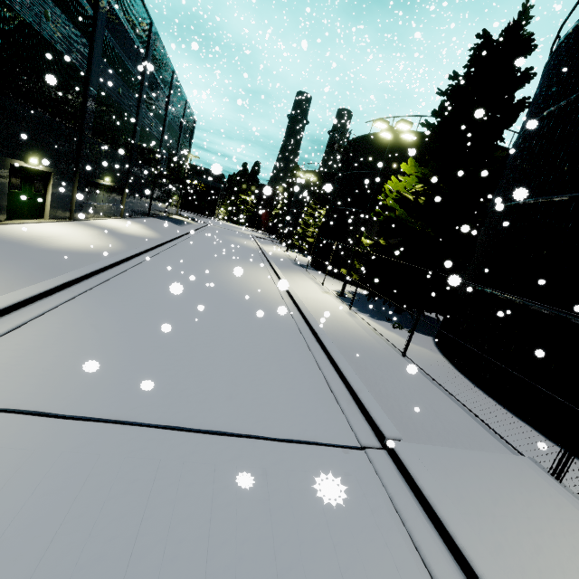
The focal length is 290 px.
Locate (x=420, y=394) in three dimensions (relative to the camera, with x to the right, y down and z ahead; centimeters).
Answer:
(341, 275, 755)

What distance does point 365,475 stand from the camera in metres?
4.45

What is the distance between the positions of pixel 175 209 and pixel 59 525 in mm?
49352

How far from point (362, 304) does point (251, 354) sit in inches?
448

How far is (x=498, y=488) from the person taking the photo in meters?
4.59

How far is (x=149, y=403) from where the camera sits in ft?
15.3

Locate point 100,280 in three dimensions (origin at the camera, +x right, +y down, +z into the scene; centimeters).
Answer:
(-603, -30, 926)

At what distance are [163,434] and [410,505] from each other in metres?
3.60

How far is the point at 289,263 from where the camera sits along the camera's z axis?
2752cm

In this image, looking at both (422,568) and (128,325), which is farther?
(128,325)

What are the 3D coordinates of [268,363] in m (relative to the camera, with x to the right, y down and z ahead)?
(-0.52, 1.81, 7.11)

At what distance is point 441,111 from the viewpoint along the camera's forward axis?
15258mm

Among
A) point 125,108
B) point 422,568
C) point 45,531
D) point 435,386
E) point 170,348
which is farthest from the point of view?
point 125,108

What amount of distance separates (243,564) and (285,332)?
6.76 metres

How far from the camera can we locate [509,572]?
3.28 m

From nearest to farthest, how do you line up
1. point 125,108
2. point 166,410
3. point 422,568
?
point 422,568, point 166,410, point 125,108

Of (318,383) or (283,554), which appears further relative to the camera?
(318,383)

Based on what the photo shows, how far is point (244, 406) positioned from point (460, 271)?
48.4 feet

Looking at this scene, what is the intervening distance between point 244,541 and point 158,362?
371 centimetres

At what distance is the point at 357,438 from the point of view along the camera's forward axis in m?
5.20

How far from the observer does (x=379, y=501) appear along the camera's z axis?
4039mm

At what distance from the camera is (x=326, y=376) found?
7.10 meters

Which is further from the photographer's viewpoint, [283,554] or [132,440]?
[132,440]
